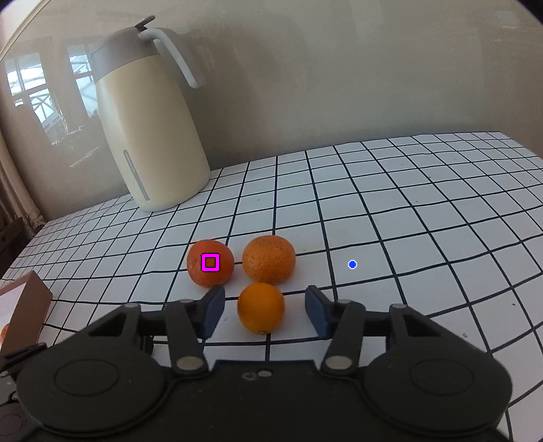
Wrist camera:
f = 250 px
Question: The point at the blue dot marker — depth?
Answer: 0.186 metres

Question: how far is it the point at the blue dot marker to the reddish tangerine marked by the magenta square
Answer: 0.107 metres

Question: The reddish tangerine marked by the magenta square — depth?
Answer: 0.185 metres

